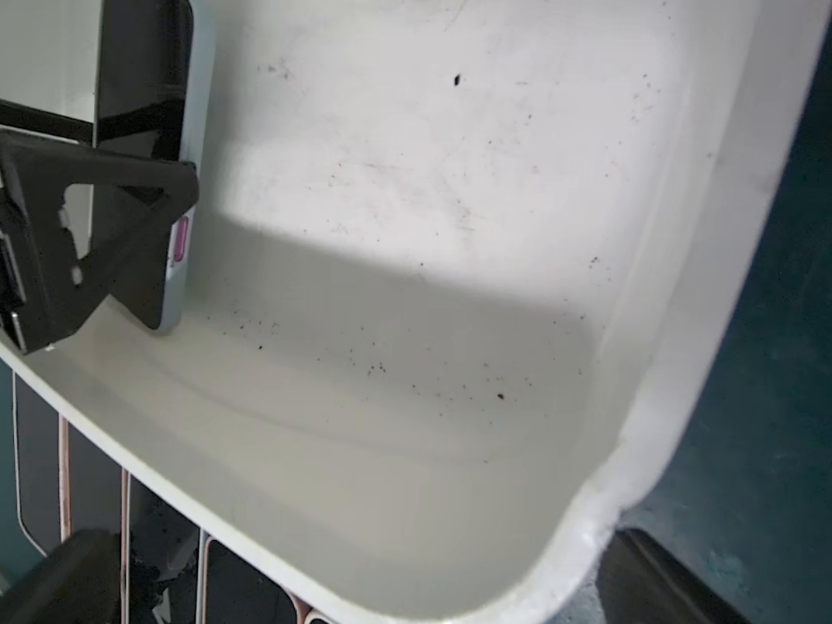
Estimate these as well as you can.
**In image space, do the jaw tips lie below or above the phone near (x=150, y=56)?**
below

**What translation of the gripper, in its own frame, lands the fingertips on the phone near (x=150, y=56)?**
left: 8.7 centimeters, up: 6.4 centimeters, forward: 18.1 centimeters

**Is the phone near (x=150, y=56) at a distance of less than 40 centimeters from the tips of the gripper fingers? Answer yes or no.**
yes

